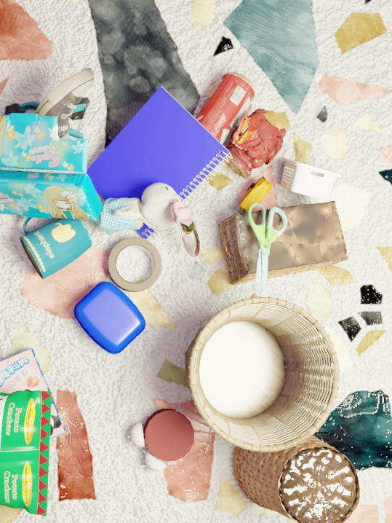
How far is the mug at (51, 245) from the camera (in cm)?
114.1
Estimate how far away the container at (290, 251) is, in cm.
114.9
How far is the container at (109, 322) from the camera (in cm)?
114.1
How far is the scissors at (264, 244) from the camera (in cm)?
104.5
